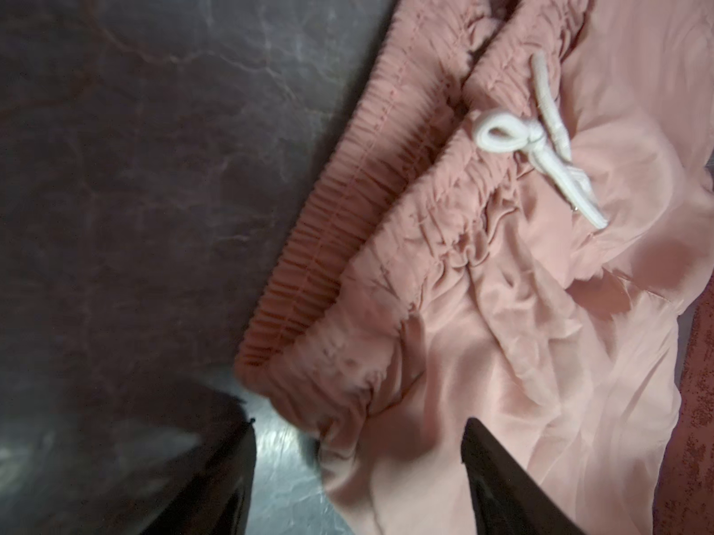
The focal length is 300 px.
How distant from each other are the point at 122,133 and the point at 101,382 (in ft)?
0.187

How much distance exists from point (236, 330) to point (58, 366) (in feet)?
0.129

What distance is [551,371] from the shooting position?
12.8 cm

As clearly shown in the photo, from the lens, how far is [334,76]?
10.0 centimetres

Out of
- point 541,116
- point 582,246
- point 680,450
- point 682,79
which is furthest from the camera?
point 680,450

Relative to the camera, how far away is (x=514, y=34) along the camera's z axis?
4.44 inches

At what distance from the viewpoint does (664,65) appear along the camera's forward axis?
23.9 cm

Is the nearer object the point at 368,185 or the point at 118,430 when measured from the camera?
the point at 118,430

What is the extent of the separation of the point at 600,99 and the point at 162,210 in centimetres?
18.8

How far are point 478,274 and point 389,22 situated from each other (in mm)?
92

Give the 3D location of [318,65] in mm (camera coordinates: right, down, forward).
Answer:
(-12, -61, 96)

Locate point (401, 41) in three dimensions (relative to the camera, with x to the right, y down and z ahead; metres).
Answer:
(0.015, -0.073, 0.103)

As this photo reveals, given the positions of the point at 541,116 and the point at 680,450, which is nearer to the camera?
the point at 541,116

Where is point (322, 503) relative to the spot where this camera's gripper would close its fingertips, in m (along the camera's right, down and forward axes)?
(-0.013, 0.036, 0.024)

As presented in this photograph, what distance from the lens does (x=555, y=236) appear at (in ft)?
0.463

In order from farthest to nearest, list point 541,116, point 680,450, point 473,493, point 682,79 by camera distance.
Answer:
point 680,450 → point 682,79 → point 541,116 → point 473,493

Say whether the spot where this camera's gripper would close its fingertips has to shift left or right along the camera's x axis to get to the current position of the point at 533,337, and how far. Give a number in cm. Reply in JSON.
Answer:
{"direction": "right", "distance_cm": 7.3}

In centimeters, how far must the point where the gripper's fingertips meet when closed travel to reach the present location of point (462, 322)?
5.6

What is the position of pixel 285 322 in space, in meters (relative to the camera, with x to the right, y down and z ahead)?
(-0.023, 0.016, 0.097)

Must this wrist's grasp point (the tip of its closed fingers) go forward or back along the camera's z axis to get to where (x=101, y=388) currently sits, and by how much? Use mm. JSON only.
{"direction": "back", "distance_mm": 19}

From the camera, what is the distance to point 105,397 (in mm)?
76

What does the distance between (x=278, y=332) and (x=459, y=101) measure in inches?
4.01

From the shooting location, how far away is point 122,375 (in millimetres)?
78

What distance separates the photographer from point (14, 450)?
0.068 m

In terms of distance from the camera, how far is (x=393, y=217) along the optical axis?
0.094 metres

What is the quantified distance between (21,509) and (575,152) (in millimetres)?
223
